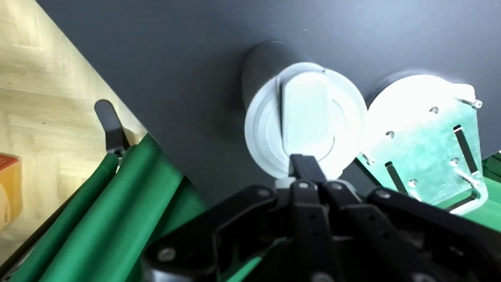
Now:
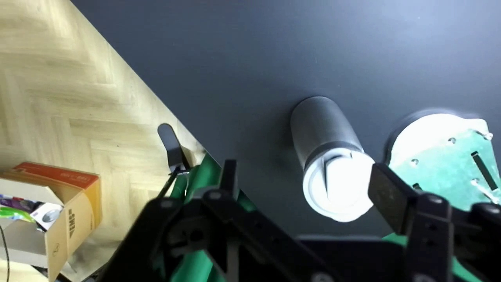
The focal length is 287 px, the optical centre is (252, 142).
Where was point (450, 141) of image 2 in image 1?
[432, 111]
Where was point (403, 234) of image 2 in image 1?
on the gripper
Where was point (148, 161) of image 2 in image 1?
[82, 144]
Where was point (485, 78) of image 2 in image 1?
[478, 34]
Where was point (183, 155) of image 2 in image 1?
[124, 138]
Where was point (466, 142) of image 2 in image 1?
[449, 113]
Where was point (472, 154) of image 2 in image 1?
[454, 128]
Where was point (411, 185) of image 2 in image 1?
[384, 164]
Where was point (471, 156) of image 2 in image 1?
[454, 131]
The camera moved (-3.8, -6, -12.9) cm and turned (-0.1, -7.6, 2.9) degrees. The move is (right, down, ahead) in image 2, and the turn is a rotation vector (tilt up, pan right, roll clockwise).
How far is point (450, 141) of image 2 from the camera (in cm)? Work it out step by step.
In image 1: (432, 111)
Lens distortion: small
With the camera's turn undone = (432, 111) rotated by (0.1, 7.6, -2.9) degrees = (488, 96)
Disparity in y = 96 - 141 = -45 px
Pixels from centre = 96 - 142 = -46 px
Depth = (focal length * move down - pixels from centre * move ahead) / disparity = (287 * (-6) - (-46) * (-12.9)) / (-45) = (-1722 - 593.4) / (-45) = -2315.4 / (-45) = 51.5 cm
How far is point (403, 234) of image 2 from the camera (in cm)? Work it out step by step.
In image 1: it moves with the camera, so can't triangulate
Depth by eye ≈ 13.3 cm
